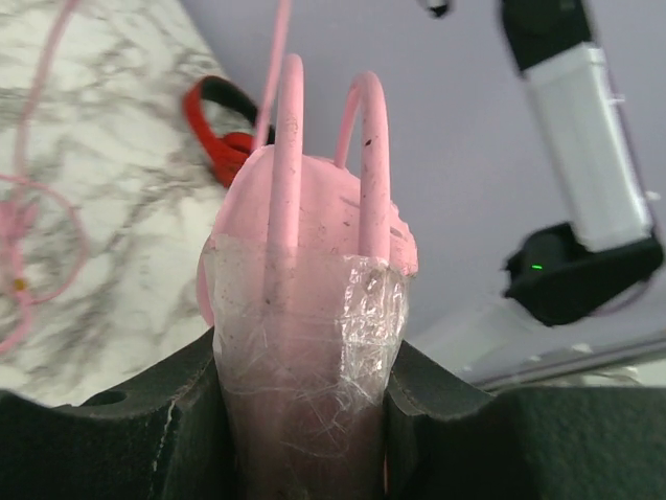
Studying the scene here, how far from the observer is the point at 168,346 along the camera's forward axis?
48.4 centimetres

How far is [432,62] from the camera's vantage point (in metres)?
0.692

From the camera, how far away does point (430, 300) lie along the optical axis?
0.896 meters

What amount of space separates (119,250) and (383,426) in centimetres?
46.2

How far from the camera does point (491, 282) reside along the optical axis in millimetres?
835

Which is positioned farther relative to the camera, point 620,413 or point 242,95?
point 242,95

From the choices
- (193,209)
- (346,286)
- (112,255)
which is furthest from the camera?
(193,209)

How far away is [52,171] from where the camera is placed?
1.468ft

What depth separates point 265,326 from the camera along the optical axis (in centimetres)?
8.3

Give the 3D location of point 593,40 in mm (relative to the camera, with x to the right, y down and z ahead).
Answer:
(196, -158, 341)

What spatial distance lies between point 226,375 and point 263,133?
686 millimetres

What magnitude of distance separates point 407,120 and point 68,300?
0.558 m

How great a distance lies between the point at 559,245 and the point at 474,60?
35.7cm

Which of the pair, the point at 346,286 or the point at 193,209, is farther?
the point at 193,209

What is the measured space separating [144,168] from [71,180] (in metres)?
0.099

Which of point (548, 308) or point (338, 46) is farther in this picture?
point (338, 46)

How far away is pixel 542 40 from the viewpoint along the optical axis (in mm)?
340

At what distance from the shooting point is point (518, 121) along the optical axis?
69.4 cm

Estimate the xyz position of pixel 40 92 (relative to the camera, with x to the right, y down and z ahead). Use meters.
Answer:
(-0.307, -0.165, 0.468)

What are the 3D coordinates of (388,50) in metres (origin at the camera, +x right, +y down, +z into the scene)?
(0.086, -0.309, 0.704)

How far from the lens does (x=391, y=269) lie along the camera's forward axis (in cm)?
9.3

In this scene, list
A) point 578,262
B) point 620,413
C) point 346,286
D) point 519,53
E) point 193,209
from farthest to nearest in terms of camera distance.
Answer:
1. point 193,209
2. point 578,262
3. point 519,53
4. point 346,286
5. point 620,413

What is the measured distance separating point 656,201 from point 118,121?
29.56 inches
